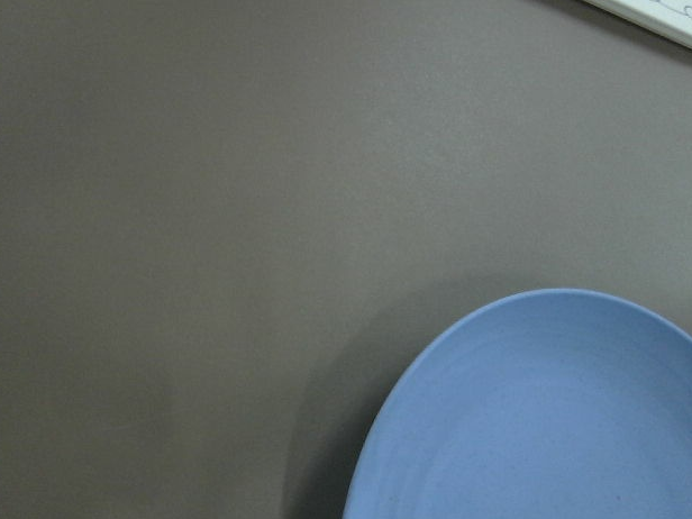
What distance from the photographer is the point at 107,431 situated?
0.188 m

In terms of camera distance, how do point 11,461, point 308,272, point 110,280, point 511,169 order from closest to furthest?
point 11,461, point 110,280, point 308,272, point 511,169

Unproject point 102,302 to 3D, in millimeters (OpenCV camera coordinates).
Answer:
(-94, 17, 201)

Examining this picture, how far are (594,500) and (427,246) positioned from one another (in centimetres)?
13.8

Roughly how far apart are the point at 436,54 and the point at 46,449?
26.5cm

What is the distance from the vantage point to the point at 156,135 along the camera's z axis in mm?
230

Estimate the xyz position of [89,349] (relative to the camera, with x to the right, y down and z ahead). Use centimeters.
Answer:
(-9.6, 3.4, 19.5)

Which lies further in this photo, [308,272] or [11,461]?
[308,272]

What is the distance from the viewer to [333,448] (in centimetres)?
21.0

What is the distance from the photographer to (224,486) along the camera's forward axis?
19.4cm

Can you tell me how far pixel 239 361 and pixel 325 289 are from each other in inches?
1.90

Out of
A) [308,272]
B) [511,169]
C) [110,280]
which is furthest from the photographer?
[511,169]

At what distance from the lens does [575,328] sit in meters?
0.244

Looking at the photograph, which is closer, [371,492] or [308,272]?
[371,492]

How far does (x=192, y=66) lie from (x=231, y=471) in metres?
0.180

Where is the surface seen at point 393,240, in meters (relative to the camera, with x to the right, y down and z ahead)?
(0.023, -0.009, 0.249)

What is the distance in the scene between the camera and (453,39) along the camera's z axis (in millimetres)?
302

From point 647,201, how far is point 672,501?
0.163 meters

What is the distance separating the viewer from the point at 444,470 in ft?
0.709

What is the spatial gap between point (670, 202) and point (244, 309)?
0.262 m

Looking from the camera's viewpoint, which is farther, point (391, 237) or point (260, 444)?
point (391, 237)

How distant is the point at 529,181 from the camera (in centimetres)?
28.6

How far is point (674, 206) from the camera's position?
1.031 ft
